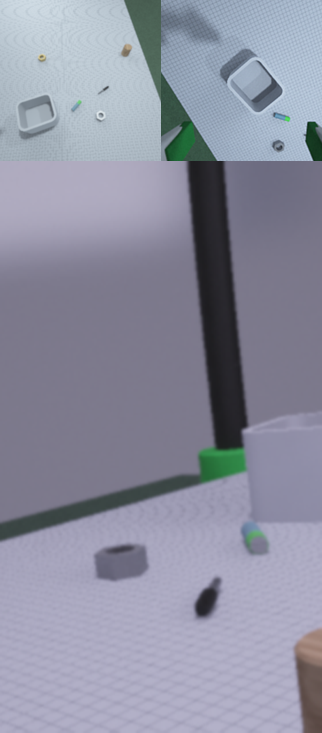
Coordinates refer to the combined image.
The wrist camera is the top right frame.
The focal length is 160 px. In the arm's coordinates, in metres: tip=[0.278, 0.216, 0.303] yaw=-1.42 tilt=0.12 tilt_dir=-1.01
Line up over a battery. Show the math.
Battery: at (281, 117)
Where the gripper would land: (245, 71)
Error right in the image ~ 0.105 m
Error up in the image ~ -0.138 m
Image right, in the arm's axes = (cos(yaw), sin(yaw)) = (cos(-1.42), sin(-1.42)) = (0.150, -0.989)
Image up, in the arm's axes = (-sin(yaw), cos(yaw)) = (0.989, 0.150)
Move = error right * image right + error up * image up = 0.105 * (0.150, -0.989) + (-0.138) * (0.989, 0.150) = (-0.121, -0.125) m
New position = tip + move = (0.278, 0.216) + (-0.121, -0.125) = (0.157, 0.091) m
Length of the move = sqrt((-0.121)**2 + (-0.125)**2) = 0.174 m
Lined up to begin with (within 0.02 m)? 0.174 >= 0.02, so no
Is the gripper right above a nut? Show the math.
Nut: at (279, 148)
Where the gripper would land: (245, 71)
Error right in the image ~ 0.104 m
Error up in the image ~ -0.252 m
Image right, in the arm's axes = (cos(yaw), sin(yaw)) = (cos(-1.42), sin(-1.42)) = (0.150, -0.989)
Image up, in the arm's axes = (-sin(yaw), cos(yaw)) = (0.989, 0.150)
Move = error right * image right + error up * image up = 0.104 * (0.150, -0.989) + (-0.252) * (0.989, 0.150) = (-0.234, -0.141) m
New position = tip + move = (0.278, 0.216) + (-0.234, -0.141) = (0.044, 0.075) m
Length of the move = sqrt((-0.234)**2 + (-0.141)**2) = 0.273 m
Lined up (within 0.02 m)? 0.273 >= 0.02, so no
